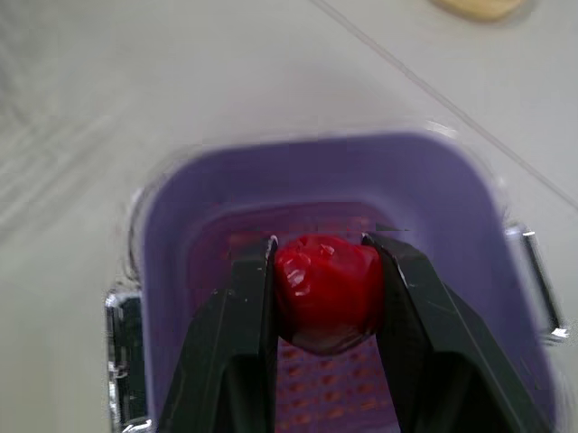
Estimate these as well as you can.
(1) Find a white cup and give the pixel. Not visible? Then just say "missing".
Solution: missing
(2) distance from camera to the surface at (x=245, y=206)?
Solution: 19.9 cm
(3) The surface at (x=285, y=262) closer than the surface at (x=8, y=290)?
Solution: yep
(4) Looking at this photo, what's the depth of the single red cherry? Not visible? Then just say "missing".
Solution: 7.4 cm
